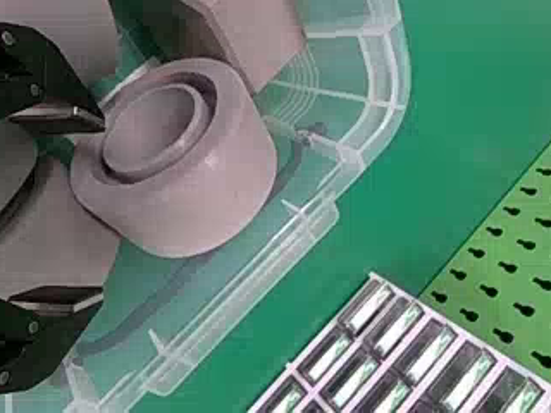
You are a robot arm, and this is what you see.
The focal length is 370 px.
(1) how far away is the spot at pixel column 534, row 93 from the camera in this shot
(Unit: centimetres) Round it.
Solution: 59 cm
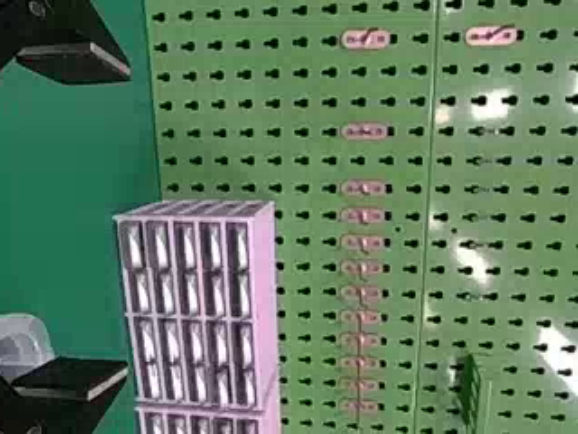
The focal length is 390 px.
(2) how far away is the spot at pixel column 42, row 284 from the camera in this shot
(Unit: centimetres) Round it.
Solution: 49 cm
